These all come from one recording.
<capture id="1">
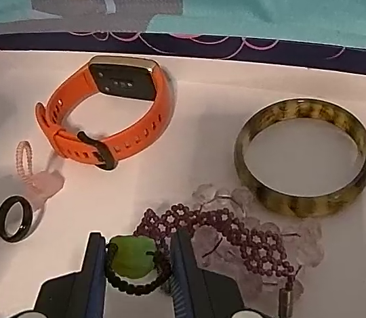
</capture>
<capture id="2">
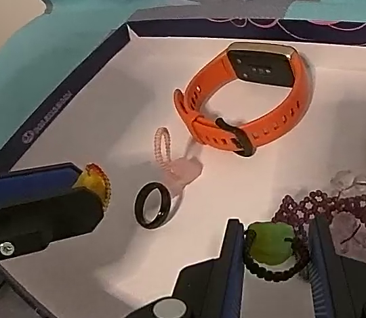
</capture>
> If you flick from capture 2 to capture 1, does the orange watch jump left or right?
left
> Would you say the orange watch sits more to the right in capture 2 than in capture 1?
yes
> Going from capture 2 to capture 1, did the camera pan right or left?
right
